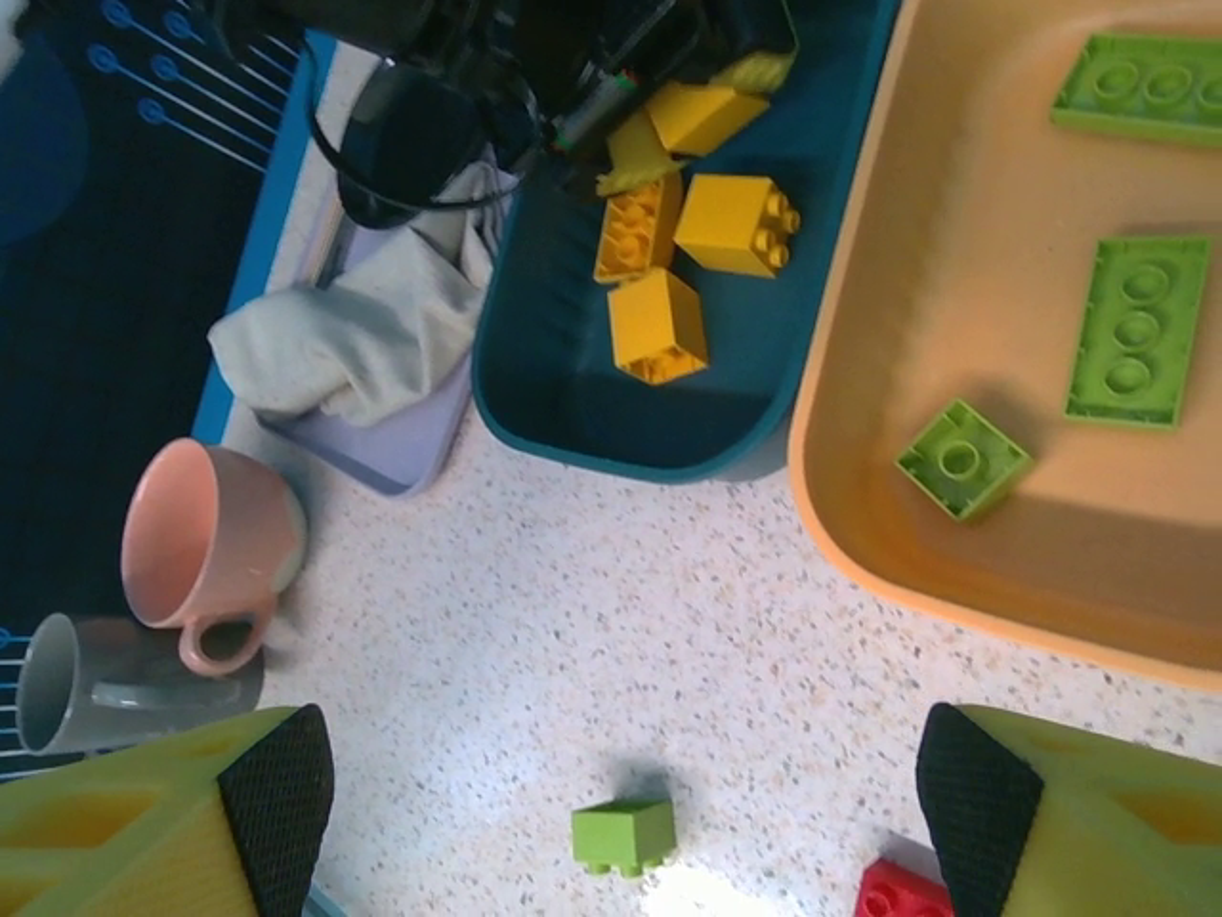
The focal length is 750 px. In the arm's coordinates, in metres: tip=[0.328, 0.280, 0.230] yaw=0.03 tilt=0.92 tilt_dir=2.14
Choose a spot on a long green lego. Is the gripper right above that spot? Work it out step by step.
Long green lego: at (1148, 287)
Spot straight below the gripper: (964, 706)
Error right in the image ≈ 0.077 m
Error up in the image ≈ 0.132 m
Image right, in the arm's axes = (cos(yaw), sin(yaw)) = (cos(0.03), sin(0.03)) = (1.000, 0.030)
Image up, in the arm's axes = (-sin(yaw), cos(yaw)) = (-0.030, 1.000)
Move = error right · image right + error up · image up = 0.077 · (1.000, 0.030) + 0.132 · (-0.030, 1.000) = (0.073, 0.134) m
Goal = tip + move = (0.328, 0.280) + (0.073, 0.134) = (0.401, 0.414) m
Length of the move = √(0.073² + 0.134²) = 0.153 m
Lined up (within 0.02 m)? 0.153 ≥ 0.02, so no
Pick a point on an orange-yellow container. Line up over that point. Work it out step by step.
Orange-yellow container: at (982, 209)
Spot straight below the gripper: (964, 706)
Error right in the image ≈ 0.033 m
Error up in the image ≈ 0.185 m
Image right, in the arm's axes = (cos(yaw), sin(yaw)) = (cos(0.03), sin(0.03)) = (1.000, 0.030)
Image up, in the arm's axes = (-sin(yaw), cos(yaw)) = (-0.030, 1.000)
Move = error right · image right + error up · image up = 0.033 · (1.000, 0.030) + 0.185 · (-0.030, 1.000) = (0.027, 0.186) m
Goal = tip + move = (0.328, 0.280) + (0.027, 0.186) = (0.355, 0.466) m
Length of the move = √(0.027² + 0.186²) = 0.188 m
Already lined up (within 0.02 m)? 0.188 ≥ 0.02, so no
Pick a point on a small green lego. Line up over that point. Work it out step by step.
Small green lego: at (625, 835)
Spot straight below the gripper: (964, 706)
Error right in the image ≈ -0.127 m
Error up in the image ≈ -0.049 m
Image right, in the arm's axes = (cos(yaw), sin(yaw)) = (cos(0.03), sin(0.03)) = (1.000, 0.030)
Image up, in the arm's axes = (-sin(yaw), cos(yaw)) = (-0.030, 1.000)
Move = error right · image right + error up · image up = -0.127 · (1.000, 0.030) + (-0.049) · (-0.030, 1.000) = (-0.126, -0.053) m
Goal = tip + move = (0.328, 0.280) + (-0.126, -0.053) = (0.202, 0.227) m
Length of the move = √((-0.126)² + (-0.053)²) = 0.137 m
Already lined up (within 0.02 m)? 0.137 ≥ 0.02, so no
